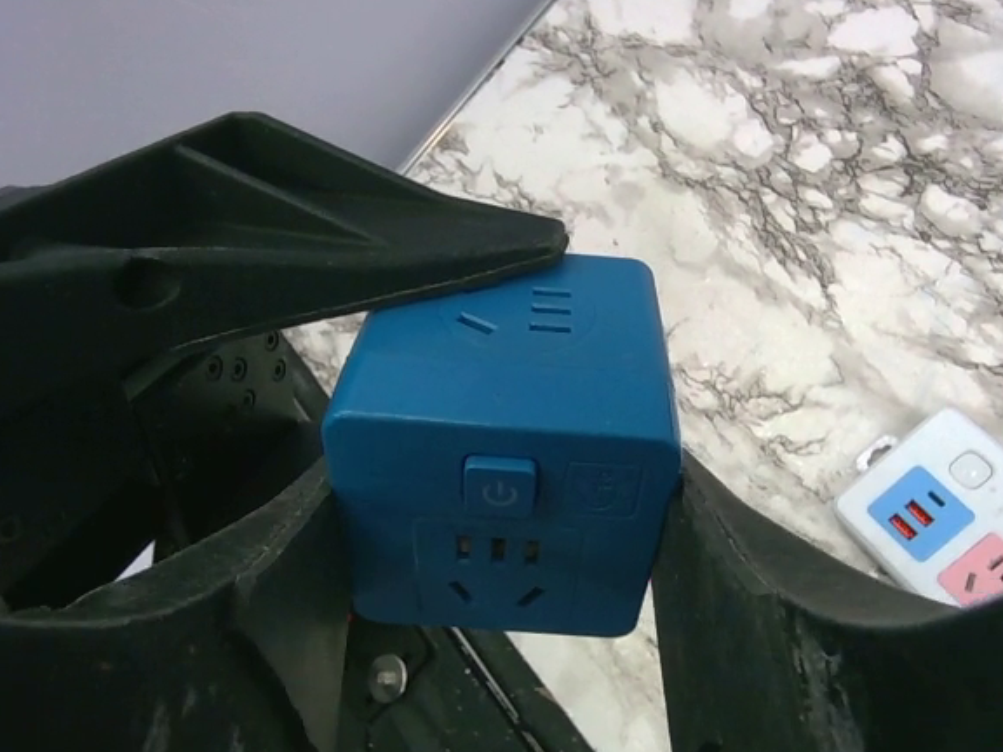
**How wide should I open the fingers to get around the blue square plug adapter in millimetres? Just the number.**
57

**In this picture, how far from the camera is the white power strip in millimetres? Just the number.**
314

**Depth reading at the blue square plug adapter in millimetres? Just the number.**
105

